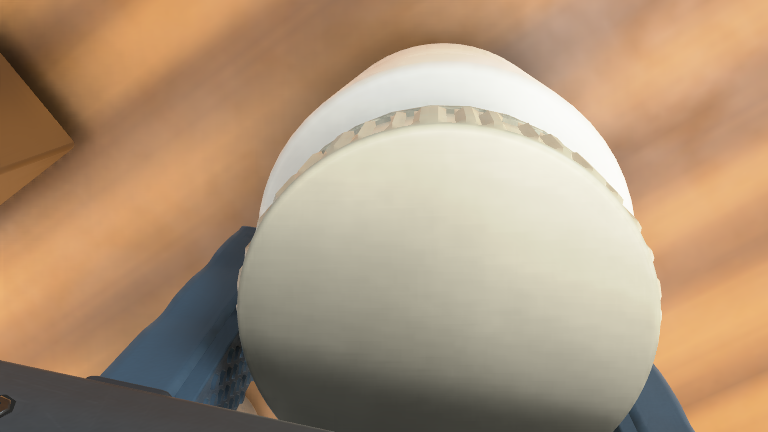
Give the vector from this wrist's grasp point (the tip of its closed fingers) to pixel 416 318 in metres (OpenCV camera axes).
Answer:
(-0.009, 0.007, -0.114)

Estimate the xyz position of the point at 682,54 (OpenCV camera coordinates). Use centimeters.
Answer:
(9.6, -5.2, 19.0)

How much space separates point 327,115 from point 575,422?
0.070m

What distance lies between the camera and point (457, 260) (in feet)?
0.295

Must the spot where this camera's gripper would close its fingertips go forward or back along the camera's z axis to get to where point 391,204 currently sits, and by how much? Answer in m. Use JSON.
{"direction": "back", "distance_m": 0.120}

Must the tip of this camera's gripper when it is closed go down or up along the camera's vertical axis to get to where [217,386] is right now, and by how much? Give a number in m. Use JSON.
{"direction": "down", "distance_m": 0.020}

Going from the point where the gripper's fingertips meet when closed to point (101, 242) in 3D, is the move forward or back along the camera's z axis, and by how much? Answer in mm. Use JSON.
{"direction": "forward", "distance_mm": 23}

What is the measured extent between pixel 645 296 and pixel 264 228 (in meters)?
0.059

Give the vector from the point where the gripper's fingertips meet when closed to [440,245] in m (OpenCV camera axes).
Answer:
(-0.005, -0.005, -0.118)

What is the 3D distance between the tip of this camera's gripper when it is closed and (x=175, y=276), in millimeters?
100

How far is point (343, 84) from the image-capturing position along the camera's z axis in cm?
20.2

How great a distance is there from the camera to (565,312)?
9.1cm

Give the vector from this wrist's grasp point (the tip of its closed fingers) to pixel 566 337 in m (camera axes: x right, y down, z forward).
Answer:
(0.015, 0.009, -0.115)

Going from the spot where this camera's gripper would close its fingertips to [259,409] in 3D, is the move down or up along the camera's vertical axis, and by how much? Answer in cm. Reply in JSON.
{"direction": "down", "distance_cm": 7.2}

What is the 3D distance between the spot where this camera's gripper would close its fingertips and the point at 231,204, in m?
0.073

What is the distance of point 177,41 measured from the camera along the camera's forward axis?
202 millimetres

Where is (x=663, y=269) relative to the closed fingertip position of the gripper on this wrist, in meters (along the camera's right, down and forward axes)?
(0.088, 0.010, 0.006)

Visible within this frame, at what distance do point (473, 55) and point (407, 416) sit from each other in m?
0.081

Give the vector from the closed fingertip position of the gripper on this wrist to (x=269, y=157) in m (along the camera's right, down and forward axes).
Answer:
(-0.055, -0.031, 0.005)

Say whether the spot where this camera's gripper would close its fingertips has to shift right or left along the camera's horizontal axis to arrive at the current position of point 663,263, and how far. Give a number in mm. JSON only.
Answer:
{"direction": "right", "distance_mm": 87}
